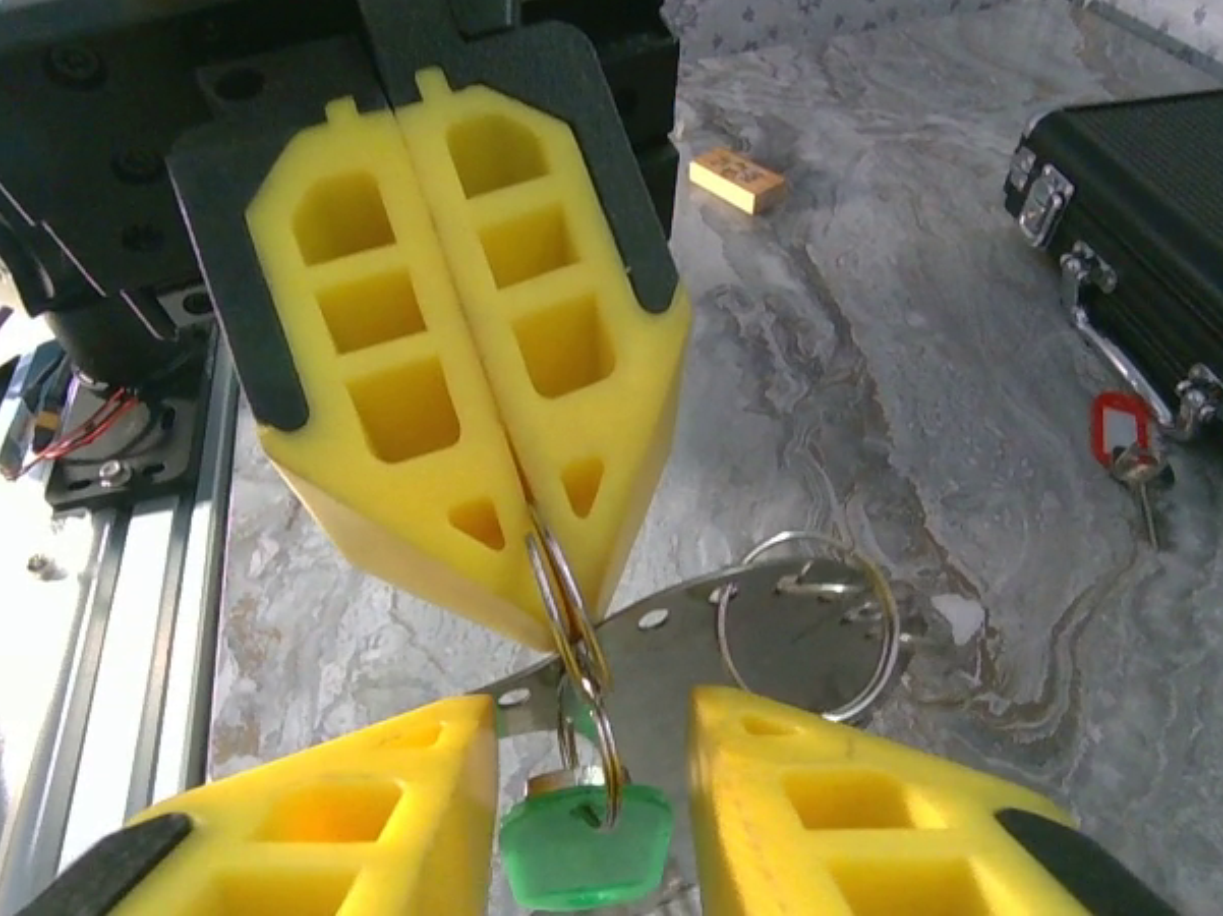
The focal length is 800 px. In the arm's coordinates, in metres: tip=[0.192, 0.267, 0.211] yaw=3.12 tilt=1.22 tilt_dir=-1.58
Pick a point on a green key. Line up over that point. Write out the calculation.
Green key: pixel (566, 864)
Going straight down, the gripper lands at: (597, 762)
Error right in the image ≈ -0.004 m
Error up in the image ≈ -0.008 m
Image right, in the arm's axes = (cos(yaw), sin(yaw)) = (cos(3.12), sin(3.12)) = (-1.000, 0.022)
Image up, in the arm's axes = (-sin(yaw), cos(yaw)) = (-0.022, -1.000)
Move = error right * image right + error up * image up = -0.004 * (-1.000, 0.022) + (-0.008) * (-0.022, -1.000) = (0.004, 0.008) m
Target = tip + move = (0.192, 0.267) + (0.004, 0.008) = (0.196, 0.275) m
Length of the move = sqrt(0.004^2 + 0.008^2) = 0.009 m
Lined up before moving (within 0.02 m)? 0.009 < 0.02, so yes
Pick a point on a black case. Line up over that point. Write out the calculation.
Black case: pixel (1118, 184)
Going straight down, the gripper lands at: (597, 762)
Error right in the image ≈ 0.257 m
Error up in the image ≈ 0.314 m
Image right, in the arm's axes = (cos(yaw), sin(yaw)) = (cos(3.12), sin(3.12)) = (-1.000, 0.022)
Image up, in the arm's axes = (-sin(yaw), cos(yaw)) = (-0.022, -1.000)
Move = error right * image right + error up * image up = 0.257 * (-1.000, 0.022) + 0.314 * (-0.022, -1.000) = (-0.264, -0.308) m
Target = tip + move = (0.192, 0.267) + (-0.264, -0.308) = (-0.072, -0.041) m
Length of the move = sqrt((-0.264)^2 + (-0.308)^2) = 0.406 m
Lined up before moving (within 0.02 m)? 0.406 >= 0.02, so no
